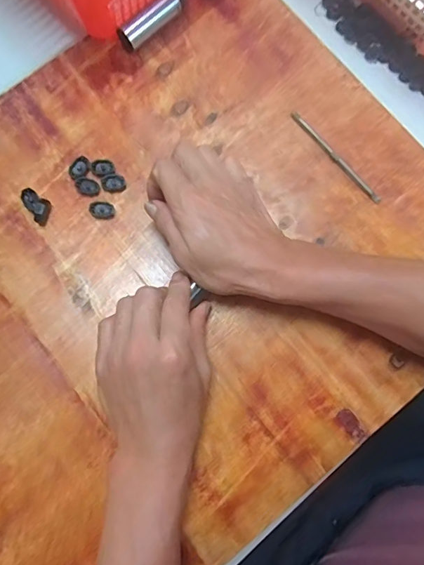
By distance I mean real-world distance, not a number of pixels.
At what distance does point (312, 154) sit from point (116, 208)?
19.1 cm

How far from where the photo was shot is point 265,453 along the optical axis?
355mm

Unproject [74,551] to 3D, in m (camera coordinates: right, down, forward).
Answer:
(-0.111, 0.217, 0.339)

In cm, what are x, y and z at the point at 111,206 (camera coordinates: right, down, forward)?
(-9.2, -6.9, 39.1)

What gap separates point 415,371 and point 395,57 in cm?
31.3

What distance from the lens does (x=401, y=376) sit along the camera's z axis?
370mm

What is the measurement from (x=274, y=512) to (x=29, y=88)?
44.3 cm

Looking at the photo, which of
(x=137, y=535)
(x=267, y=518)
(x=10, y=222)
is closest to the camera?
(x=137, y=535)

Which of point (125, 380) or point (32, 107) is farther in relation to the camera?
point (32, 107)

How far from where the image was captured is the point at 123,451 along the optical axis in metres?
0.31

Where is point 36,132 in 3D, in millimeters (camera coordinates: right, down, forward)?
(-167, -143, 406)

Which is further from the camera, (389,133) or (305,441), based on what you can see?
(389,133)

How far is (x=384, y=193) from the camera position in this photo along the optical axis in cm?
39.9

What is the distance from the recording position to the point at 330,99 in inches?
16.28

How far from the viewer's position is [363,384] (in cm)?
37.0

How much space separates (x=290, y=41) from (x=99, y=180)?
9.16 inches

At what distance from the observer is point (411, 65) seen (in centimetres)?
43.6

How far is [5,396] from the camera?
356 millimetres

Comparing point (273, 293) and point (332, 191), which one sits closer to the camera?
point (273, 293)

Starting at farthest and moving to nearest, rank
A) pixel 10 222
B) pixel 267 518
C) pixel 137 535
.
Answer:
pixel 10 222 > pixel 267 518 > pixel 137 535

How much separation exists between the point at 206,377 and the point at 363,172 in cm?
23.9

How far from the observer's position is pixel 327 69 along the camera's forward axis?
1.386 ft

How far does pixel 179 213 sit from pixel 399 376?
234 mm
